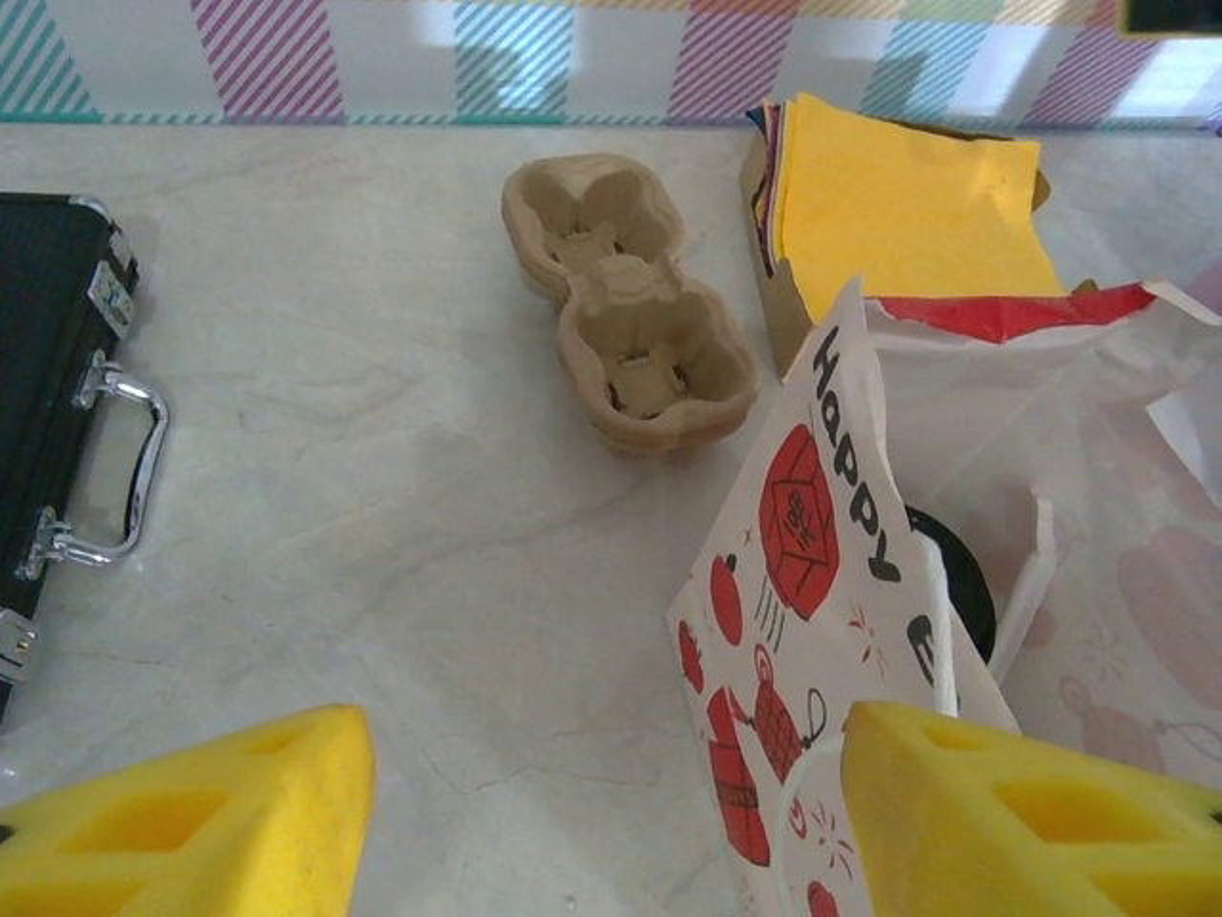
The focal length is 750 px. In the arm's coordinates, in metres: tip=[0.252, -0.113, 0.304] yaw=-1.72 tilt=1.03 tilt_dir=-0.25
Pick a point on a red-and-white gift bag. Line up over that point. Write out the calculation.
Red-and-white gift bag: pixel (995, 411)
Where the gripper would land: (503, 883)
Offset right in the image: about 0.162 m
Offset up in the image: about 0.141 m
Image right, in the arm's axes = (cos(yaw), sin(yaw)) = (cos(-1.72), sin(-1.72)) = (-0.149, -0.989)
Image up, in the arm's axes = (-sin(yaw), cos(yaw)) = (0.989, -0.149)
Move = offset right * image right + offset up * image up = 0.162 * (-0.149, -0.989) + 0.141 * (0.989, -0.149) = (0.115, -0.181) m
Goal = tip + move = (0.252, -0.113) + (0.115, -0.181) = (0.367, -0.294) m
Distance to move = sqrt(0.115^2 + (-0.181)^2) = 0.214 m
Lined up already (within 0.02 m)? 0.214 >= 0.02, so no
